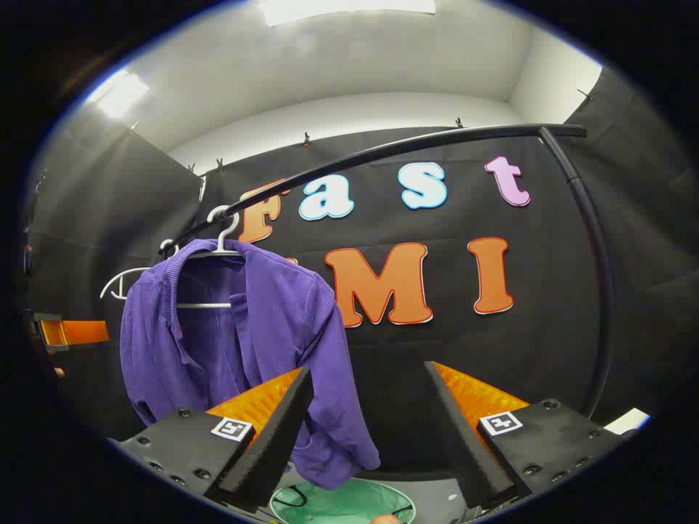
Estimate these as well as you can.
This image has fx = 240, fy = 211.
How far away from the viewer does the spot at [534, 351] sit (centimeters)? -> Looks like 63.2 centimeters.
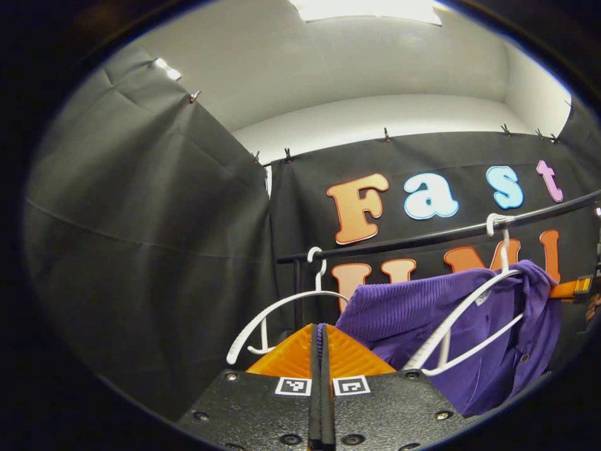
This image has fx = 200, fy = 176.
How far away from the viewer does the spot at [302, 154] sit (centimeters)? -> Looks like 107.6 centimeters.
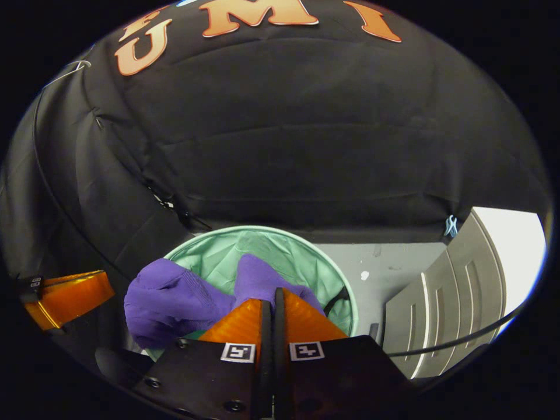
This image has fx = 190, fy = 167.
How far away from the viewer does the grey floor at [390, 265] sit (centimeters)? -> Looks like 90.9 centimeters.
